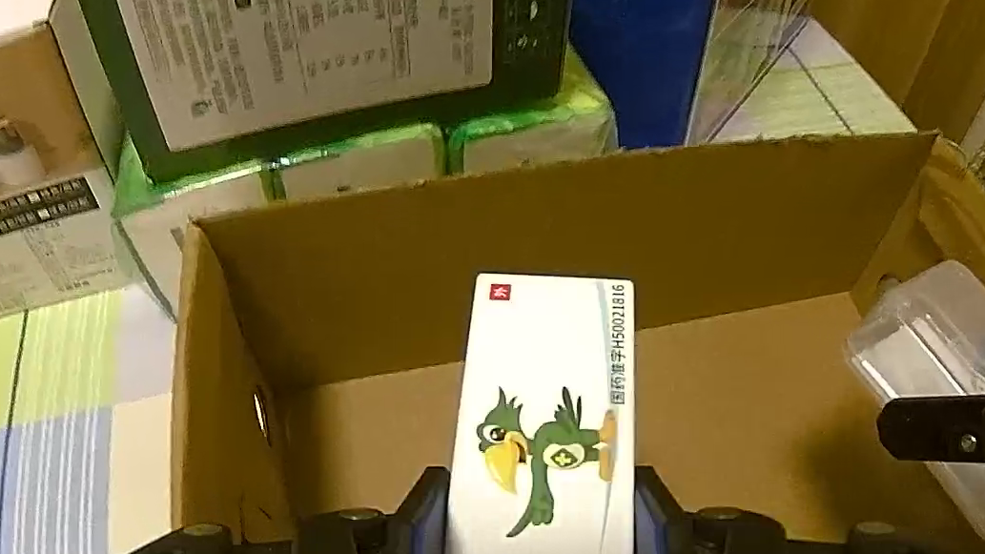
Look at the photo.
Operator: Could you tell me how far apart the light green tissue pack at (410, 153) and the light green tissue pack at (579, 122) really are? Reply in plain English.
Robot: roughly 8.4 cm
